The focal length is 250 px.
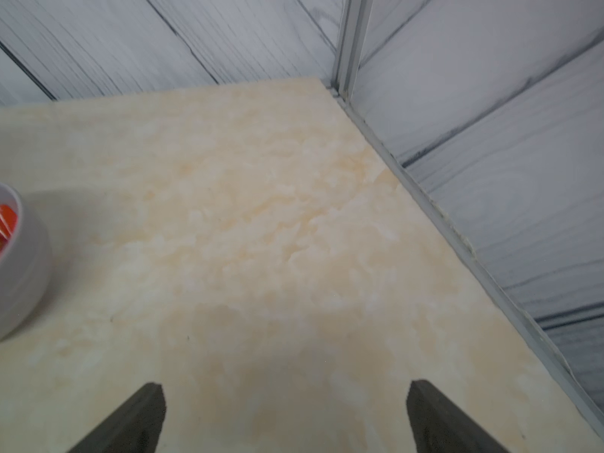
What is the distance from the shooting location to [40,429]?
0.128 metres

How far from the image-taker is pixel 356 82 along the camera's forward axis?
16.78 inches

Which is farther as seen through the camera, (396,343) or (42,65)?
(42,65)

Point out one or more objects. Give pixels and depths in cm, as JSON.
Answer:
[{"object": "grey bowl", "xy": [16, 282], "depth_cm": 13.0}]

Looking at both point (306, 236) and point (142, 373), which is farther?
point (306, 236)

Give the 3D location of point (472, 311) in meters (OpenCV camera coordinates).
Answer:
(0.134, 0.063, 0.208)

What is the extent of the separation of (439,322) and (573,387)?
3.74 inches

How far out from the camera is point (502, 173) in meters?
0.262

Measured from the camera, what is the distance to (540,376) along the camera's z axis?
18.4 cm

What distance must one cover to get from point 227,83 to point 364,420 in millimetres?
419

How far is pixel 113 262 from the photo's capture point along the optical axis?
19.3 cm

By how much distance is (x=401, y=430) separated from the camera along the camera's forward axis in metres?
0.152

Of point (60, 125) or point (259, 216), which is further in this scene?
point (60, 125)

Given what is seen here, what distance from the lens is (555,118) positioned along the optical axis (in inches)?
8.87

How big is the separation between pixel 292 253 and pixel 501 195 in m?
0.214

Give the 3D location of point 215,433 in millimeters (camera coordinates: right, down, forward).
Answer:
(-50, 112, 138)

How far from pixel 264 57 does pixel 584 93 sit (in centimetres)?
34.4

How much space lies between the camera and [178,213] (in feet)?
0.754
